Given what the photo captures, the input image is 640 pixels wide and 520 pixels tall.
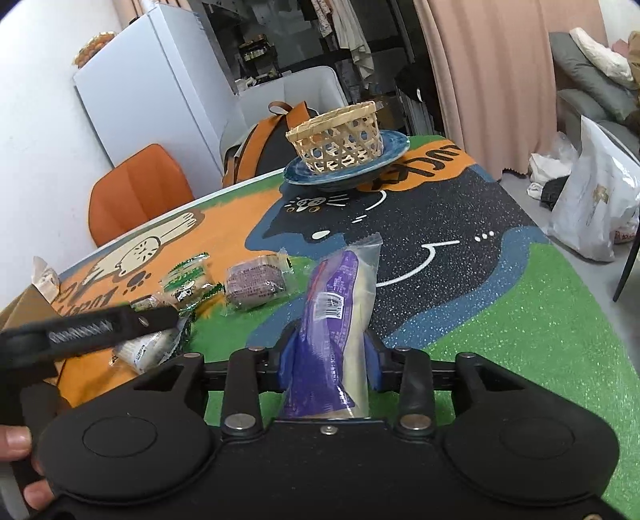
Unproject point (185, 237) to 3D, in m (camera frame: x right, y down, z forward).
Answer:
(-0.205, -0.037, 0.392)

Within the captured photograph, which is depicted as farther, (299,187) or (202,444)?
(299,187)

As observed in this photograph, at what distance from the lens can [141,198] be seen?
99.0cm

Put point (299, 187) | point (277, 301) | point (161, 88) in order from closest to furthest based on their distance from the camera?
point (277, 301)
point (299, 187)
point (161, 88)

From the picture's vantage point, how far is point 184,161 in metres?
1.04

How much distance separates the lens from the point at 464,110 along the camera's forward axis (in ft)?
4.08

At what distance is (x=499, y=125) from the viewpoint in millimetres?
1289

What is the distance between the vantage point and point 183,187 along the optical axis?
3.173ft

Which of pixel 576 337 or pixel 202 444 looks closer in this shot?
pixel 202 444

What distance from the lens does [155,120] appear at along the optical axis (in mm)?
922

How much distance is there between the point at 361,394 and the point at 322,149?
26.4 cm

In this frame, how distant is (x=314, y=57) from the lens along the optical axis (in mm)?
2521

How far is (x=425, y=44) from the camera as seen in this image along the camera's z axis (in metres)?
2.05

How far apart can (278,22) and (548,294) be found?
3374 millimetres

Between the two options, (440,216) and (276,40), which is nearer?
(440,216)

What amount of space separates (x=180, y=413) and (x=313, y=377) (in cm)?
5.9

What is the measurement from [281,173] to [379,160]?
0.705ft

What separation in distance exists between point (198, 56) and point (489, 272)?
131.8 centimetres

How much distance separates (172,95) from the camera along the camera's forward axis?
87.7 centimetres

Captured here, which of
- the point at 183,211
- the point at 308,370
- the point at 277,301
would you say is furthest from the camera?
the point at 183,211

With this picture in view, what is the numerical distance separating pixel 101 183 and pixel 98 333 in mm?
1210

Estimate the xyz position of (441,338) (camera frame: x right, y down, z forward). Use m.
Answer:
(0.062, 0.041, 0.153)

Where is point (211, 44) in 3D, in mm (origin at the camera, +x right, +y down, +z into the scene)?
(-582, -1089, 1103)
